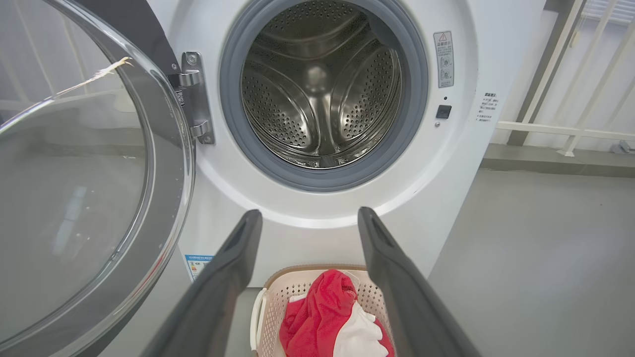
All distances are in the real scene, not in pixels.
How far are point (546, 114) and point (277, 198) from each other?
1718 millimetres
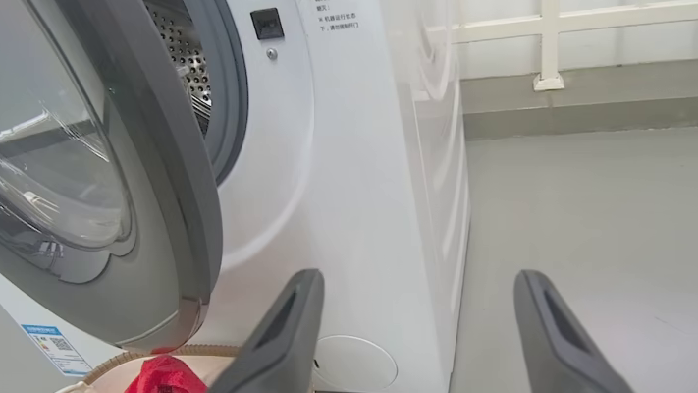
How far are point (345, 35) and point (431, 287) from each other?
259 millimetres
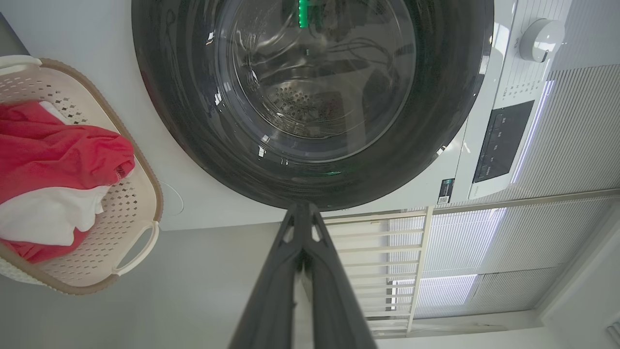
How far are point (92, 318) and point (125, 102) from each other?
436 millimetres
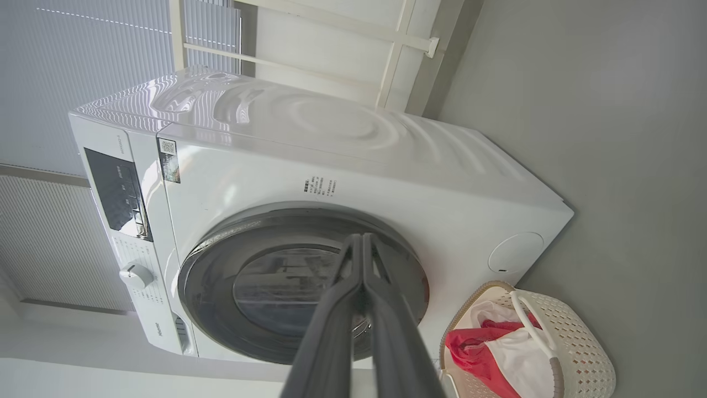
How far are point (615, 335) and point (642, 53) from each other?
456 millimetres
